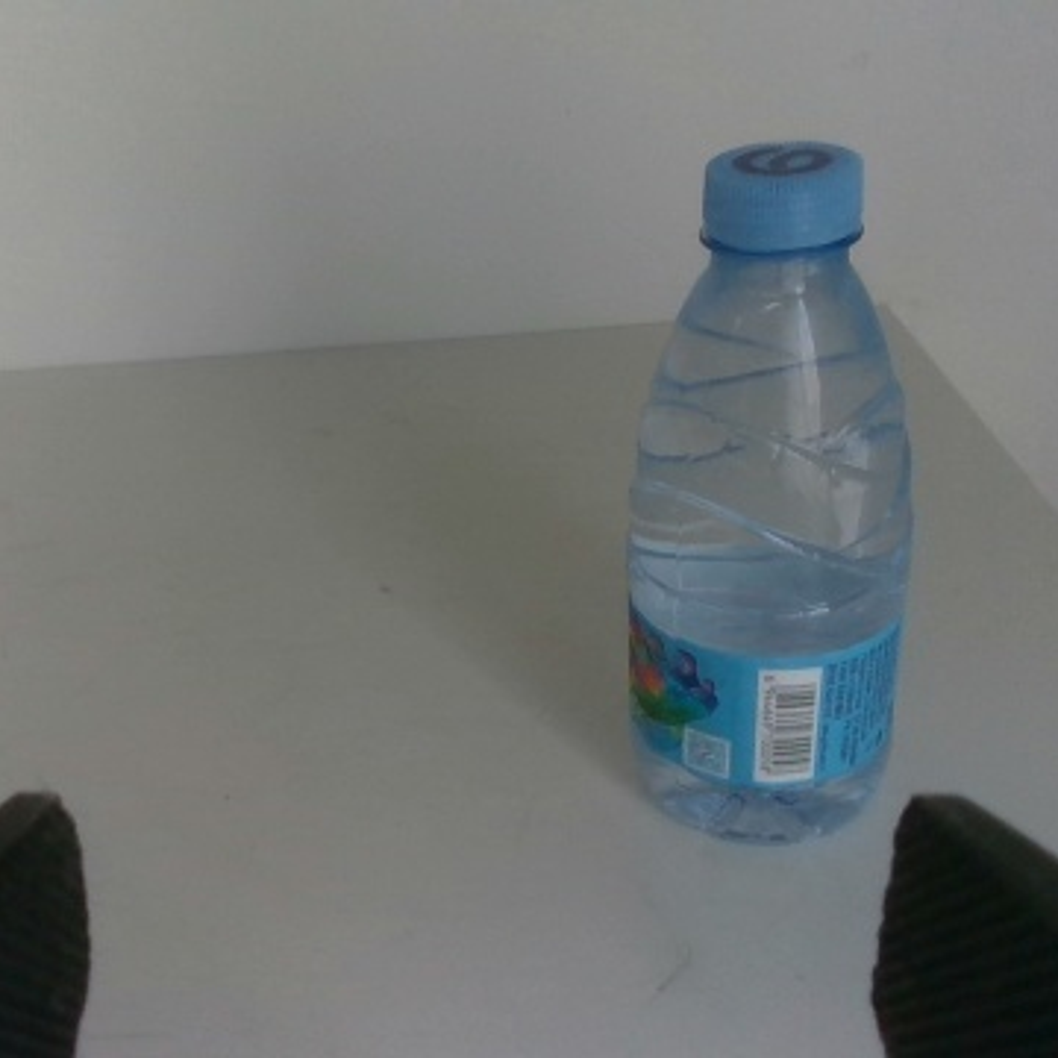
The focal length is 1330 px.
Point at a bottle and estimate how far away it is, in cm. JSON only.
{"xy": [774, 501], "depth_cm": 29.5}
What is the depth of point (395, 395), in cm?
59.1
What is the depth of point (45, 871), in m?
0.105
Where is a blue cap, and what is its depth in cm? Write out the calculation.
Position in the image: (780, 186)
Edge pixels: (706, 196), (859, 196)
Size in the image = 859 - 706 = 153 px
Physical size ≈ 3.0 cm
Distance = focal length × physical size / size in the image = 1330 × 3.0 / 153 = 26.1 cm
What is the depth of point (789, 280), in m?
0.276
